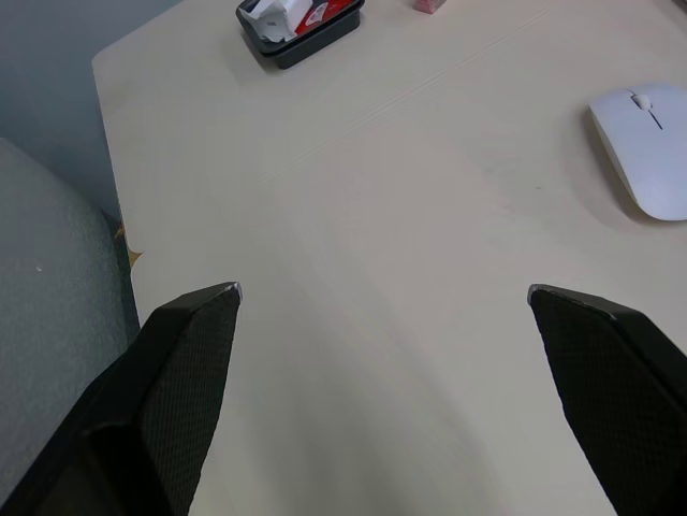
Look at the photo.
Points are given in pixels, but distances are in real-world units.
Input: For the log: distance between the spot at (660, 99) and the spot at (362, 300)?
Output: Approx. 23.9 cm
Input: what is distance of the spot at (610, 345) to the camera
Output: Approx. 7.1 cm
Input: Quick one: depth of the spot at (613, 335)?
Output: Approx. 7.1 cm
Input: If you stretched a string from the spot at (19, 359) straight to the spot at (613, 335), how long would it be?
Output: Approx. 30.5 cm
Input: From the camera, how far is the spot at (19, 359)?
Output: Approx. 25.2 cm
Input: Find the distance between the spot at (362, 300) and the camera.
Output: Approx. 28.7 cm
Input: Calculate the distance from the spot at (420, 280) to the spot at (610, 345).
Output: Approx. 20.9 cm
Input: Depth-wise, the spot at (217, 75) or the spot at (660, 99): which comes first?
Output: The spot at (660, 99)
